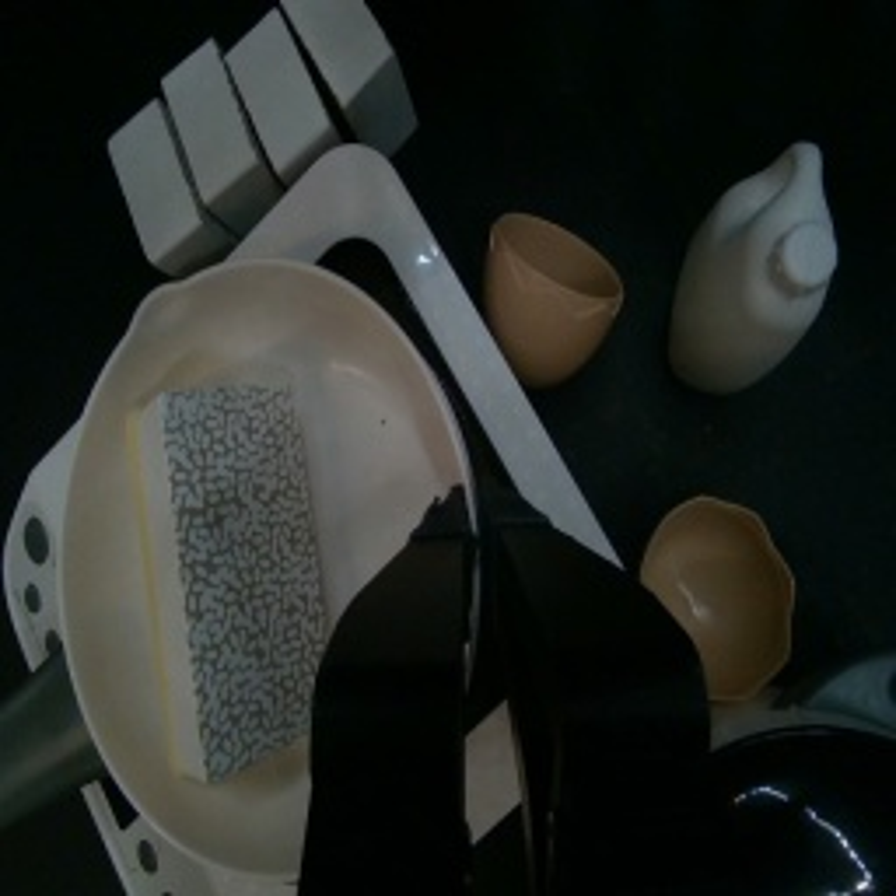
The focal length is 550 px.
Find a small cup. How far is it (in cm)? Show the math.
Pixel: (551, 292)
Opposite edges: (504, 347), (576, 239)
Span in the image = sqrt((576 - 504)**2 + (347 - 239)**2) = 130 px
True span ~ 4.5 cm
Depth = focal length * true span / span in the image = 550 * 4.5 / 130 = 19.0 cm
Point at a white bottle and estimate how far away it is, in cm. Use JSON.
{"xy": [761, 257], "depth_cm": 14.3}
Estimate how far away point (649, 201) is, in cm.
21.9
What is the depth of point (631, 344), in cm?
21.3
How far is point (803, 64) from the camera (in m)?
0.217
